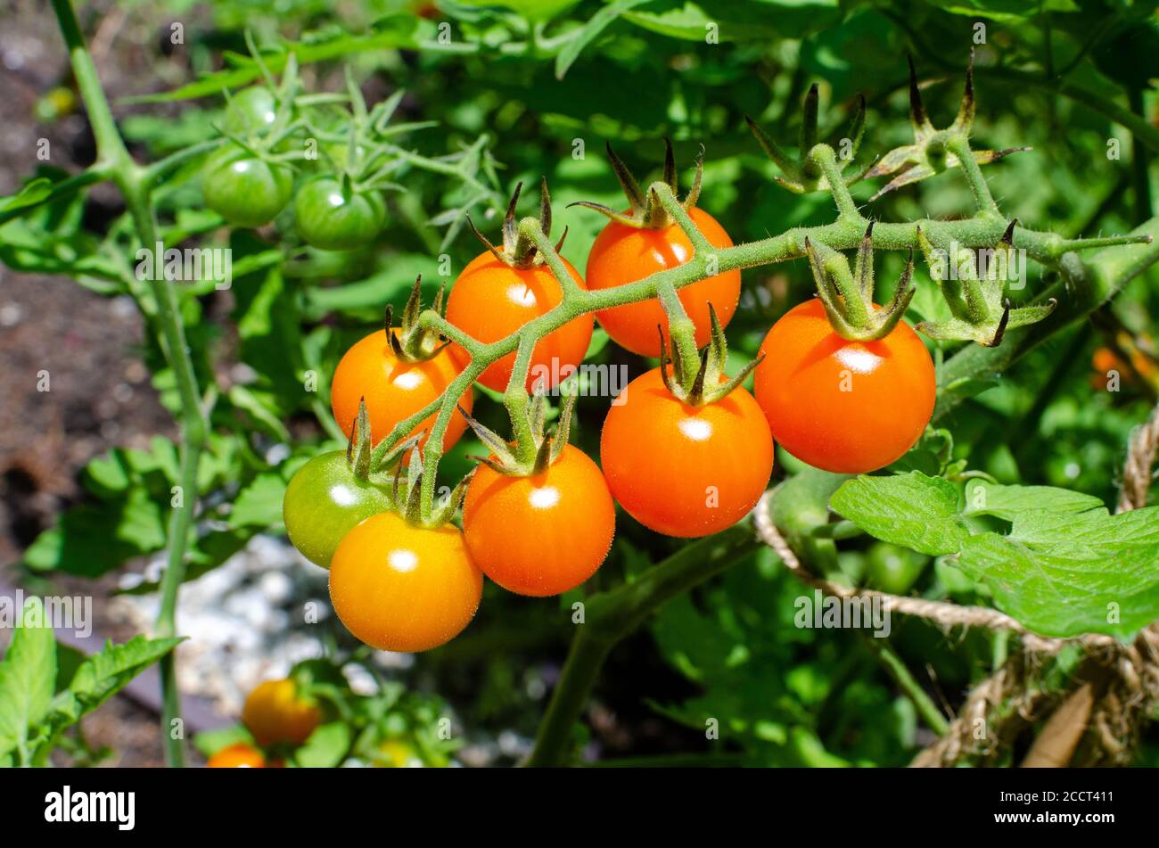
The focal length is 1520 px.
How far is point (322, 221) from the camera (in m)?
0.302
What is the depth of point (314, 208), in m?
0.303
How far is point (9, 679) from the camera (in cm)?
28.6
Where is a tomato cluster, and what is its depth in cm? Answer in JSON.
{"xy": [554, 481], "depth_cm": 22.5}
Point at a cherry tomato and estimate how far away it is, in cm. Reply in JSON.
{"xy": [842, 393], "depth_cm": 22.0}
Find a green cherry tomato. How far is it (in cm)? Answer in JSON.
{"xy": [328, 506], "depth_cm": 24.0}
